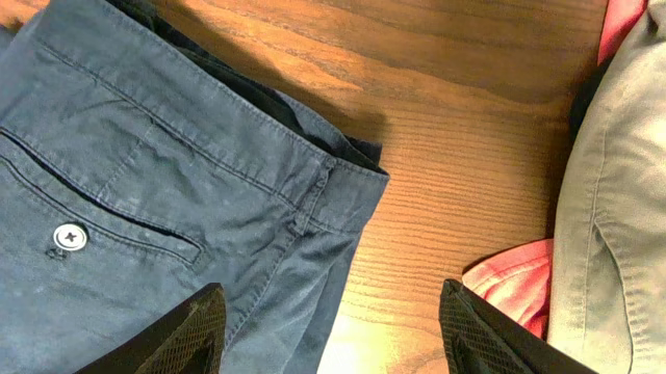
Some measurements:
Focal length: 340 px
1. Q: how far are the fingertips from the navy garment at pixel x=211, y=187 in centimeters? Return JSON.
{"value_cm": 16.5}
